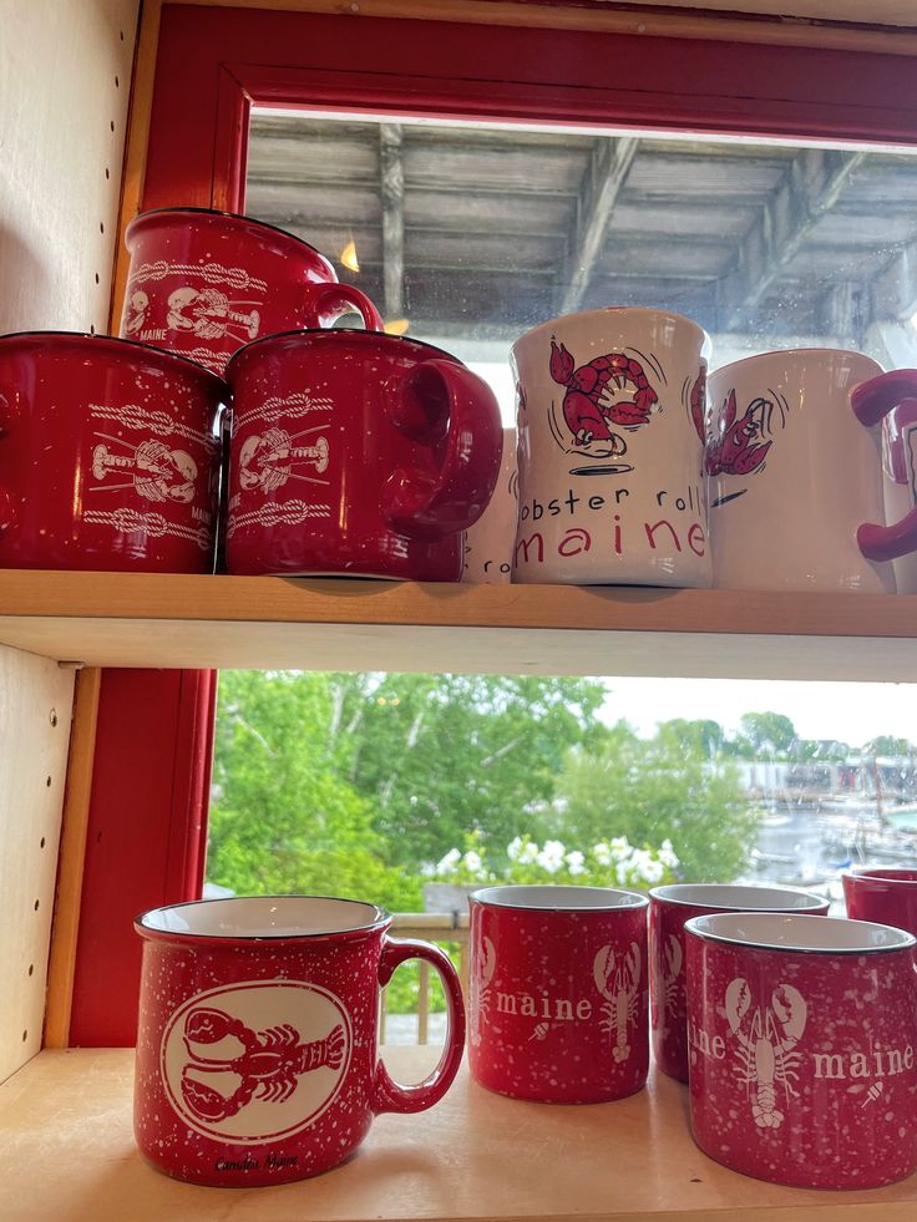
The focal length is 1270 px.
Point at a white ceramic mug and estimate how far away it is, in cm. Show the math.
Location: (612, 450)
Edges: (612, 310), (614, 584)
Size in pixels = √((614 − 612)² + (584 − 310)²) = 274 px
Physical size ≈ 10.1 cm
Distance from the camera = focal length × physical size / size in pixels = 1270 × 10.1 / 274 = 46.8 cm
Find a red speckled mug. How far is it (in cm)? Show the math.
Location: (272, 1035)
Edges: (137, 1142), (394, 938)
Size in pixels = √((394 − 137)² + (1142 − 938)²) = 328 px
Physical size ≈ 11.6 cm
Distance from the camera = focal length × physical size / size in pixels = 1270 × 11.6 / 328 = 44.9 cm
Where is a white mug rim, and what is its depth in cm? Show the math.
Location: (258, 933)
Edges: (133, 923), (390, 916)
Size in pixels = √((390 − 133)² + (923 − 916)²) = 257 px
Physical size ≈ 9.9 cm
Distance from the camera = focal length × physical size / size in pixels = 1270 × 9.9 / 257 = 48.9 cm
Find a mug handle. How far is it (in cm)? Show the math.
Location: (454, 1032)
Edges: (416, 1110), (427, 942)
Size in pixels = √((427 − 416)² + (1110 − 942)²) = 168 px
Physical size ≈ 6.4 cm
Distance from the camera = focal length × physical size / size in pixels = 1270 × 6.4 / 168 = 48.4 cm
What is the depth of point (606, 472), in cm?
45.8
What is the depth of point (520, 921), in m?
0.517
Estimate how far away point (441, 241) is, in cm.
72.4
